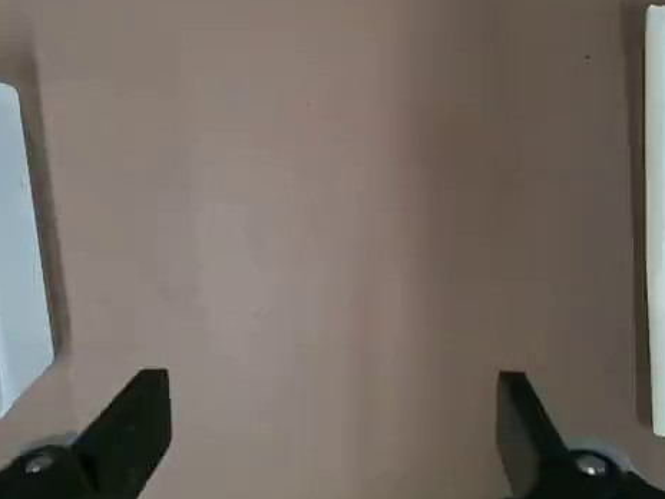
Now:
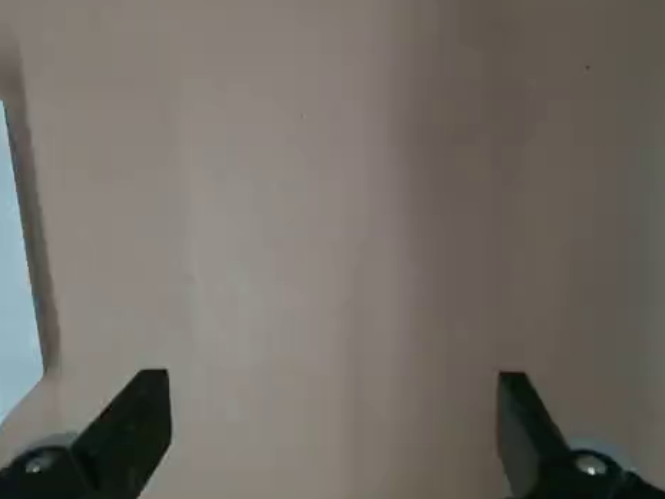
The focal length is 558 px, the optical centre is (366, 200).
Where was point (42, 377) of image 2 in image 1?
[52, 362]
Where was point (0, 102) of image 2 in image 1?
[14, 91]
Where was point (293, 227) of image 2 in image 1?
[299, 216]
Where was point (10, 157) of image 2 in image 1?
[24, 146]
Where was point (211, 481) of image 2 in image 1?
[217, 468]
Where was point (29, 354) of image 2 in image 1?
[40, 340]
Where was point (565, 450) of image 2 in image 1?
on the gripper
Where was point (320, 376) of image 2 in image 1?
[325, 364]
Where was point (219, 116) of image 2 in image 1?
[228, 107]
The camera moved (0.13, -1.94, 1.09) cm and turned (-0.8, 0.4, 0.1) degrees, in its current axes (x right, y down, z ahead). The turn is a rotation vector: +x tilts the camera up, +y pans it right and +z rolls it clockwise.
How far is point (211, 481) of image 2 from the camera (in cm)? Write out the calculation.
In image 1: (217, 468)
Lens distortion: small
Corrected for the turn = (217, 468) rotated by (0.8, -0.4, -0.1) degrees = (214, 459)
Disparity in y = 459 - 481 = -22 px
Pixels from centre = 459 - 200 = 259 px
Depth = (focal length × move down - pixels from centre × move ahead) / disparity = (558 × (-1.94) - 259 × 1.09) / (-22) = (-1082.52 - 282.31) / (-22) = -1364.83 / (-22) = 62.0 cm
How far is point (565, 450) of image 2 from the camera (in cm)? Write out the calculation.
In image 1: it moves with the camera, so can't triangulate
Depth by eye ≈ 10.4 cm
